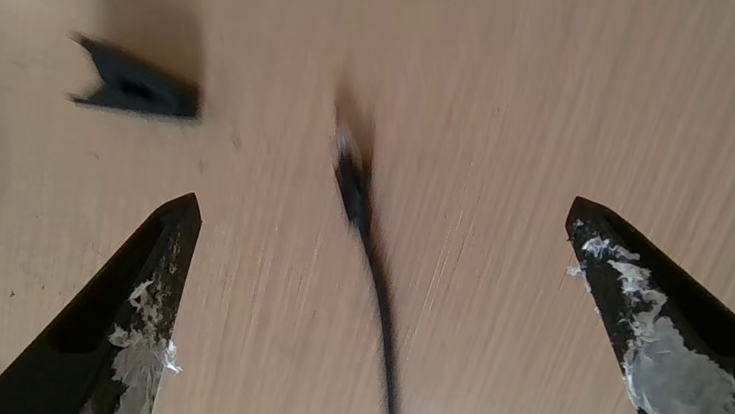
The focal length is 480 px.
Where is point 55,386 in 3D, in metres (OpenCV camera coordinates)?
(-0.046, 0.026, 0.066)

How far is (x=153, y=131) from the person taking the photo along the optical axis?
240 millimetres

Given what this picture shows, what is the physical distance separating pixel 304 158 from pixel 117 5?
120 mm

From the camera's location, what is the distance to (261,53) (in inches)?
8.75

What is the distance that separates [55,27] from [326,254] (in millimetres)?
182

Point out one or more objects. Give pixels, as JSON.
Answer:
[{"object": "thick black ethernet cable", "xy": [381, 306]}]

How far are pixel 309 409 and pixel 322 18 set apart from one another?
0.19 m

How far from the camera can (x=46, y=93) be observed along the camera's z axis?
0.819 feet

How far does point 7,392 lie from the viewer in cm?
6.5

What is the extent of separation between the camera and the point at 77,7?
23.8cm

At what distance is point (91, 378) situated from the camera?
0.07 m

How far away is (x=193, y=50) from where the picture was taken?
229mm

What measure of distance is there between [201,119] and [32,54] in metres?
0.10

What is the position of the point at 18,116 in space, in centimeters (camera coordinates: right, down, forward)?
(-19.1, -4.9, 25.5)

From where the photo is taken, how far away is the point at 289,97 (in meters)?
0.22
